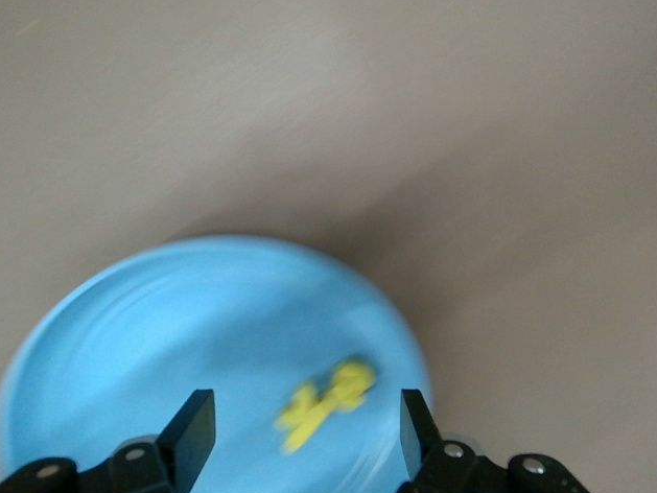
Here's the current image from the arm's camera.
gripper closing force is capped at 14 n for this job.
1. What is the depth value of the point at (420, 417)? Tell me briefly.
The depth is 130 millimeters.
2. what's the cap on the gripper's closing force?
the closing force is capped at 14 n.
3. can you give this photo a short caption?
yellow piece on a blue dish
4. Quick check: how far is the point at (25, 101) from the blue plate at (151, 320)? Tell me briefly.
Estimated: 111 millimeters.
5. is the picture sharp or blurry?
it's pretty blurry, especially the dish and the yellow thing on it, while the gripper is sharper.
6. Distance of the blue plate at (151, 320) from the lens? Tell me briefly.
194 millimeters or so.
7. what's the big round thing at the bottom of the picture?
it looks like a blue plate or shallow bowl.
